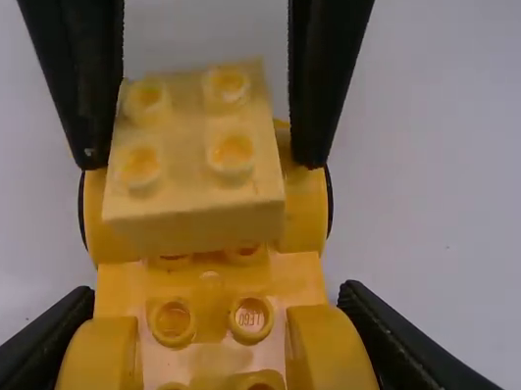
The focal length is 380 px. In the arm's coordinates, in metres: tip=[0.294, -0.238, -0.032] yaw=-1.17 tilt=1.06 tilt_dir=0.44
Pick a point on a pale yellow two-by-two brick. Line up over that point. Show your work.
Pale yellow two-by-two brick: at (192, 159)
Spot straight below the gripper: (217, 306)
Error right in the image ≈ -0.003 m
Error up in the image ≈ 0.016 m
Image right, in the arm's axes = (cos(yaw), sin(yaw)) = (cos(-1.17), sin(-1.17)) = (0.390, -0.921)
Image up, in the arm's axes = (-sin(yaw), cos(yaw)) = (0.921, 0.390)
Move = error right × image right + error up × image up = -0.003 × (0.390, -0.921) + 0.016 × (0.921, 0.390) = (0.014, 0.009) m
Goal = tip + move = (0.294, -0.238) + (0.014, 0.009) = (0.308, -0.229) m
Length of the move = √(0.014² + 0.009²) = 0.017 m
Lined up already (within 0.02 m)? 0.017 < 0.02, so yes
